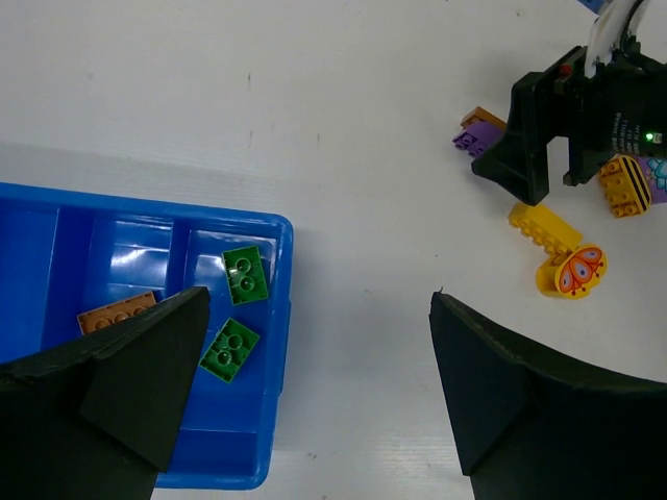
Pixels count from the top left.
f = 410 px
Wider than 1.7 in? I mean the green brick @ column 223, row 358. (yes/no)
No
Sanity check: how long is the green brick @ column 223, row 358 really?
About 1.8 in
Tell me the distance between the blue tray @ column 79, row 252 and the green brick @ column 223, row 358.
About 5.8 in
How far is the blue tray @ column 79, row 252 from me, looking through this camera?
About 13.2 in
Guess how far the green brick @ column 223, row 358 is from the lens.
About 13.9 in
